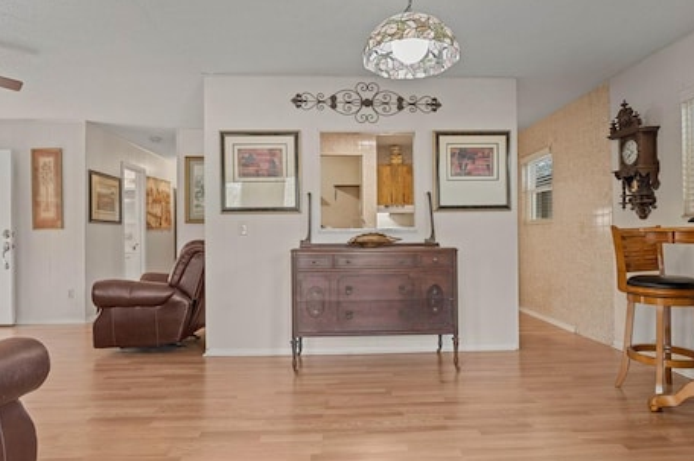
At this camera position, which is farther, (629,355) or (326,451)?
(629,355)

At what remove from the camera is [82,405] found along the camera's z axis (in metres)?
2.91

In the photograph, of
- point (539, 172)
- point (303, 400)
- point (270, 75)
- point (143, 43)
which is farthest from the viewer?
point (539, 172)

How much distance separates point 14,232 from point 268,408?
180 inches

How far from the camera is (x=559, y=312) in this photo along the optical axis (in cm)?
517

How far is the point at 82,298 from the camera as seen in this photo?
18.9ft

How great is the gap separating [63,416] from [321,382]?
153cm

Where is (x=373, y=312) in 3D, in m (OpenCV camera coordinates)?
(0.21, 0.62, 3.60)

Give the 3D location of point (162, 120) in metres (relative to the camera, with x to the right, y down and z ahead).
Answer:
(-2.25, -1.34, 5.90)

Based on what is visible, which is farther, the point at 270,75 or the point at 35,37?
the point at 270,75

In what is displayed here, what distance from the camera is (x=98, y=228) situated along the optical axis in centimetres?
612

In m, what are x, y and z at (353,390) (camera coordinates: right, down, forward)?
(0.05, 1.04, 3.10)

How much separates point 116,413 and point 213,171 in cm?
209

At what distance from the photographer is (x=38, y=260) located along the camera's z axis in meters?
5.74

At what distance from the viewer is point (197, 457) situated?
7.13 feet

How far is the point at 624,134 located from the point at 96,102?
16.5 ft

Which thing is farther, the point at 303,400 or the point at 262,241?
the point at 262,241

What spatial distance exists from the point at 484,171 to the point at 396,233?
3.17ft

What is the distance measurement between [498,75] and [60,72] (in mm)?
3721

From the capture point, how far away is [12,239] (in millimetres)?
5619

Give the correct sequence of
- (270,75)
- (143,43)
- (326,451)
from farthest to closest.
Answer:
(270,75) > (143,43) > (326,451)

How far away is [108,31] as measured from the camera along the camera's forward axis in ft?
10.7

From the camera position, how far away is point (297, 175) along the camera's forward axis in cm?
416
